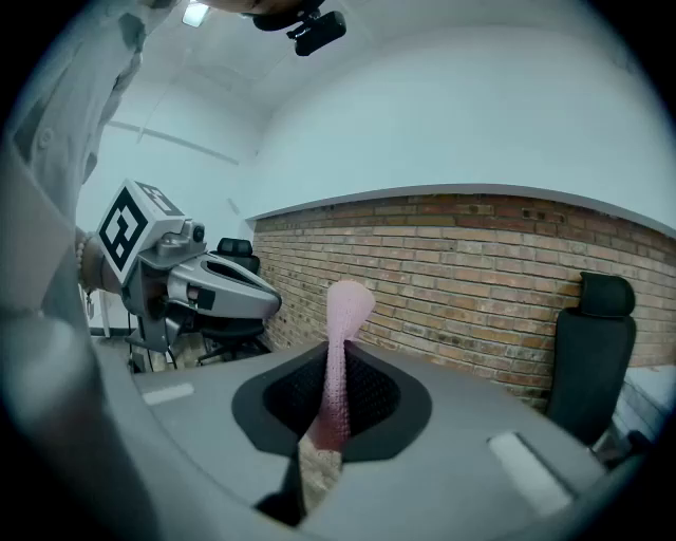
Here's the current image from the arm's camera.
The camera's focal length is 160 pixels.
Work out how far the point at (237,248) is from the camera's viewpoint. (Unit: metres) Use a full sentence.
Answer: The range from the camera to the point at (237,248) is 1.521 metres.
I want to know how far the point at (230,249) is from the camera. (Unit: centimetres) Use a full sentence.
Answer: Along the camera's viewing axis, the point at (230,249) is 147.8 centimetres out.
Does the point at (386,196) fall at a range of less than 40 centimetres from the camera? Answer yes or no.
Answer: No.
